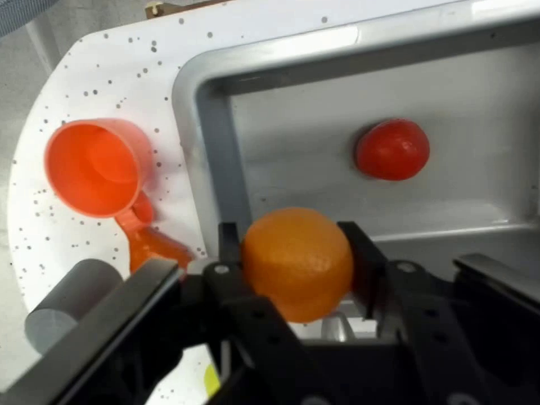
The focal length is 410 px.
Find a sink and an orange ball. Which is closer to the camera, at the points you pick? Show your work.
Sink: pixel (301, 135), depth ~ 28.9 cm
Orange ball: pixel (297, 264), depth ~ 14.0 cm
Compare the depths: 14.0 < 28.9
Closer: orange ball
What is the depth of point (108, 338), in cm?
9.3
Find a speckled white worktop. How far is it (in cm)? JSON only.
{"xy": [120, 79], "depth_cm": 25.3}
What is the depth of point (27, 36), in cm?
82.7
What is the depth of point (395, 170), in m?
0.26
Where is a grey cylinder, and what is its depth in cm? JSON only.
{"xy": [77, 297], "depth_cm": 29.8}
